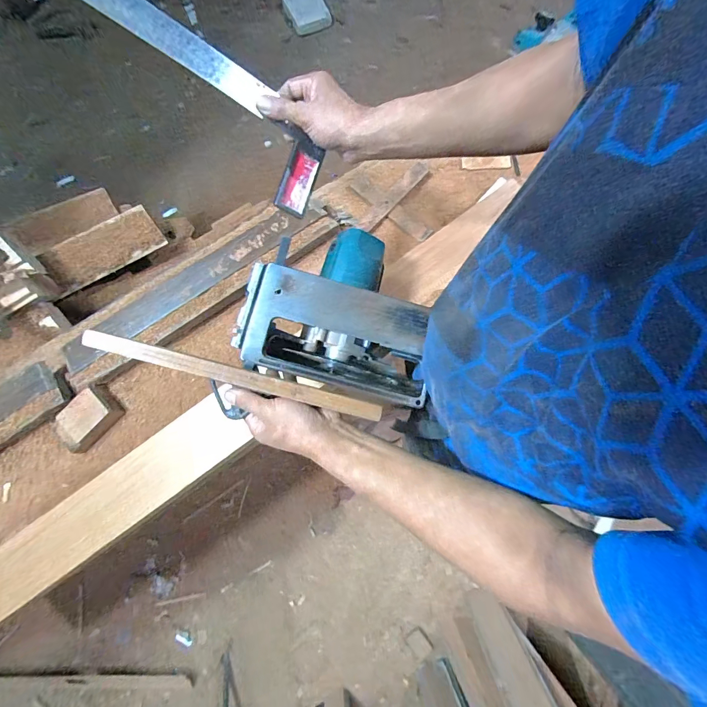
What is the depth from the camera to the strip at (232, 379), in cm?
38.2
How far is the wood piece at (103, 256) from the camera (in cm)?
89.3
